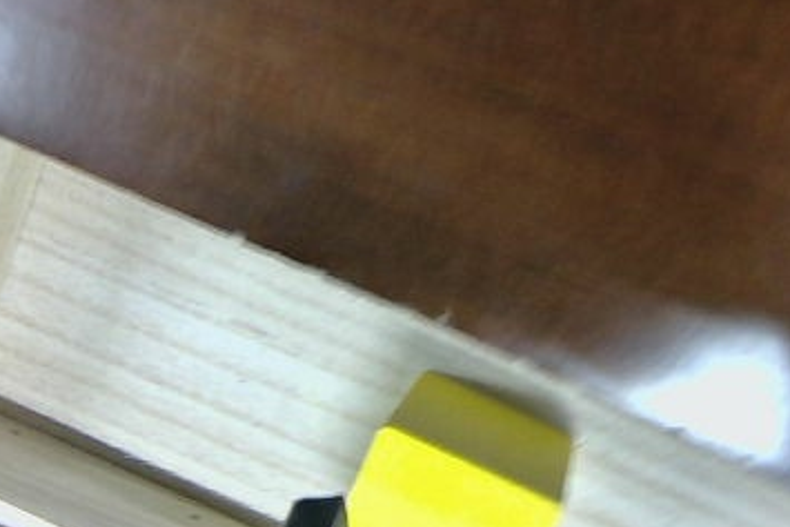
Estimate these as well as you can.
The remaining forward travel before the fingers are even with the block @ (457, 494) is 4 in.
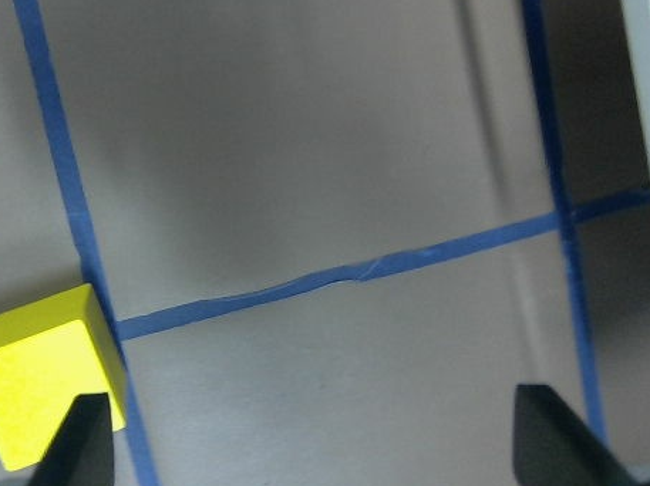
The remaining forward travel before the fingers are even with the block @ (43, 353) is 4 in.
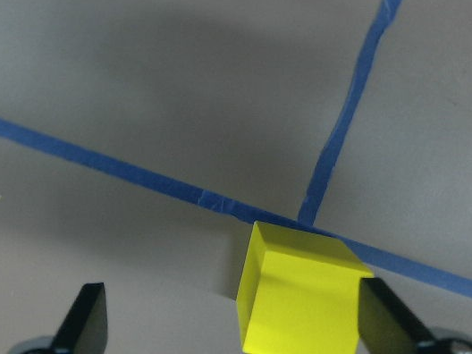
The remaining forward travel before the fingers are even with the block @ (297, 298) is 1 in.
